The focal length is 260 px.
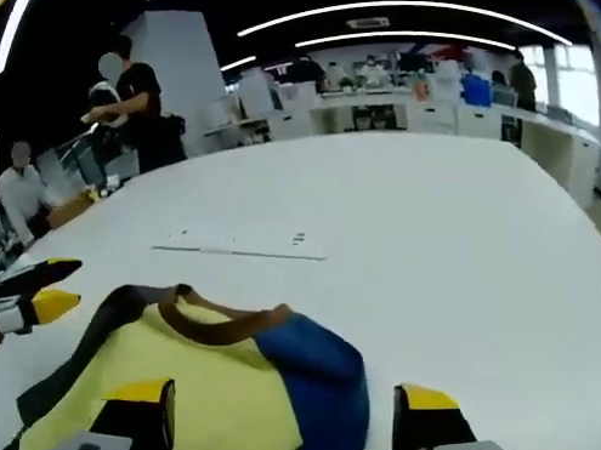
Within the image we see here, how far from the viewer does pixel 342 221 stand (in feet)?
1.029

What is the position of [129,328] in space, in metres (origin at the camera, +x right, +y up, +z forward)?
(-0.182, -0.105, 0.214)

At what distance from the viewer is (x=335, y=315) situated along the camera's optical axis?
193mm

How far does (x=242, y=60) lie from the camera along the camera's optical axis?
166.26 inches

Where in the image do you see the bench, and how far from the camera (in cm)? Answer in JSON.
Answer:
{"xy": [448, 257], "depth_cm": 22.0}

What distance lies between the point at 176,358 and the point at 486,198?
42.6 centimetres

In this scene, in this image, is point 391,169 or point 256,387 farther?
point 391,169

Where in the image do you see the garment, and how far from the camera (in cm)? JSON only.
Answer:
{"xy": [230, 403], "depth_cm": 13.8}

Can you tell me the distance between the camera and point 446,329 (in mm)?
158

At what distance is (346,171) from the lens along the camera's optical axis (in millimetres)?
465

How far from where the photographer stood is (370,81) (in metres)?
4.323

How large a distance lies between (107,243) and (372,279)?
551 mm

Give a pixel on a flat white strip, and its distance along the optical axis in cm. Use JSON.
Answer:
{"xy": [216, 250], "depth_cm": 31.7}

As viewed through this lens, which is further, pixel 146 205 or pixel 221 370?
pixel 146 205

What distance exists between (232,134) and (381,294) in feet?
9.660

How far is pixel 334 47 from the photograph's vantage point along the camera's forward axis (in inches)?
173.12

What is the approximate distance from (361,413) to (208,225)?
34.8 cm

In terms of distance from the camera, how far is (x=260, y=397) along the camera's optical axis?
0.140 meters

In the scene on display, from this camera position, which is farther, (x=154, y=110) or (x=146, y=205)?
(x=154, y=110)

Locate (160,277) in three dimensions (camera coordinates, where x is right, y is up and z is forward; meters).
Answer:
(-0.178, -0.063, 0.289)
